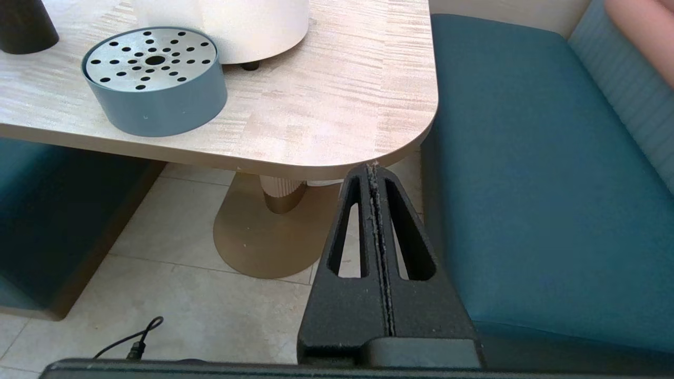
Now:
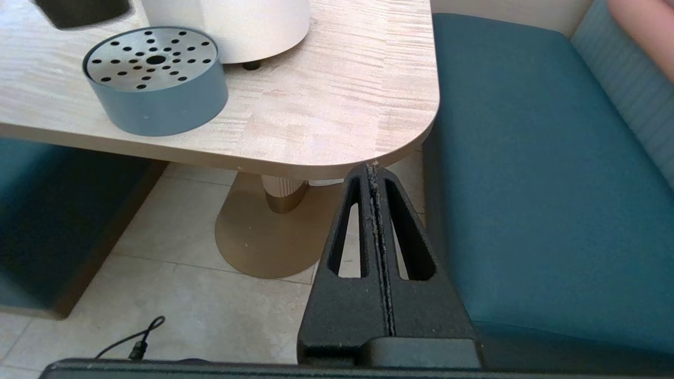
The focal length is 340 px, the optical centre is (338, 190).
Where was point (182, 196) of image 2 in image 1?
[181, 196]
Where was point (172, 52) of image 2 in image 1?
[172, 53]
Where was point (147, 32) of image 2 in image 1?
[146, 33]
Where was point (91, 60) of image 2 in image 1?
[90, 60]
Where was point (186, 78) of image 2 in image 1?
[185, 78]
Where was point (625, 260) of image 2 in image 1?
[623, 260]
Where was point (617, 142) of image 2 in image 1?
[614, 142]
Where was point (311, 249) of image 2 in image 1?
[310, 249]
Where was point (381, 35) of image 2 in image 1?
[380, 36]
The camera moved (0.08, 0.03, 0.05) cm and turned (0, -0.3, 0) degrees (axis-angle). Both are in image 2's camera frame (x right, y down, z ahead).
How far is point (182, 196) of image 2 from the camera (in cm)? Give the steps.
Match in image 1: (181, 196)
Lens distortion: small
With the camera's turn undone = (181, 196) rotated by (0, 0.3, 0) degrees = (183, 196)
Parallax in x = 183 - 182 = 1 px, too small to triangulate
Depth by eye ~ 117.6 cm
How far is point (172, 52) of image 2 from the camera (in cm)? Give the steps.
Match in image 1: (172, 53)
Lens distortion: small
With the camera's turn undone = (172, 53) rotated by (0, 0.3, 0) degrees = (174, 53)
Parallax in x = 174 - 172 = 2 px, too small to triangulate
Depth by eye ~ 32.5 cm
